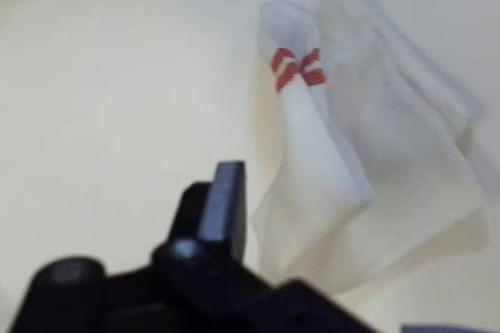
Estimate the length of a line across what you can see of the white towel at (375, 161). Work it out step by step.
Real size ≈ 19.1 cm
Edges: (372, 278), (381, 9)
Apparent size = √((381 - 372)² + (278 - 9)²) = 269 px
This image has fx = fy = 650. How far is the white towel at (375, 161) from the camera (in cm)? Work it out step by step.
Distance from the camera = focal length × real size / apparent size = 650 × 19.1 / 269 = 46.2 cm
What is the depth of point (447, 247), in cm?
45.8
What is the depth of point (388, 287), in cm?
46.1
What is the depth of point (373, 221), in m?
0.46
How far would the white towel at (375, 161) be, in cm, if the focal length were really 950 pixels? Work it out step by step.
Distance from the camera = focal length × real size / apparent size = 950 × 19.1 / 269 = 67.5 cm
